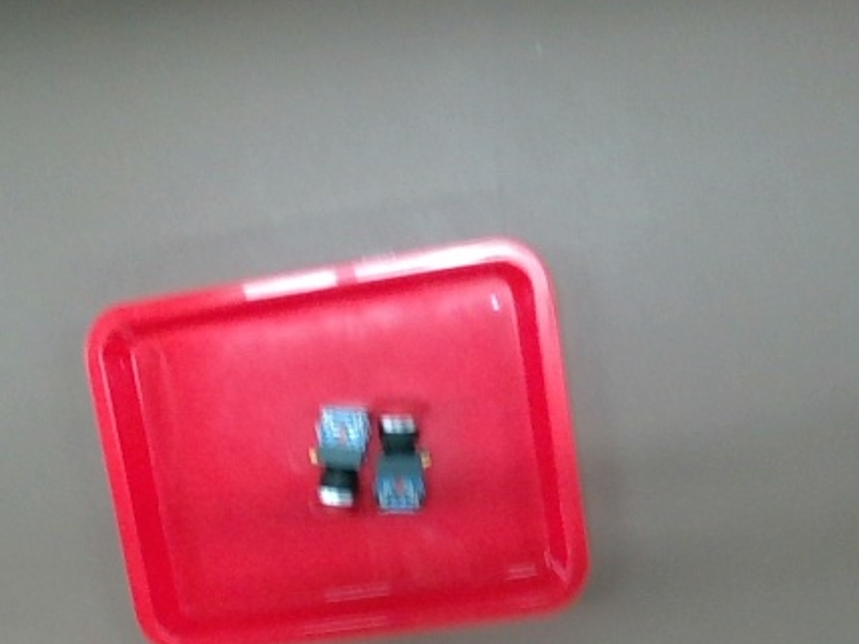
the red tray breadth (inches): 13.0
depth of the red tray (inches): 22.8
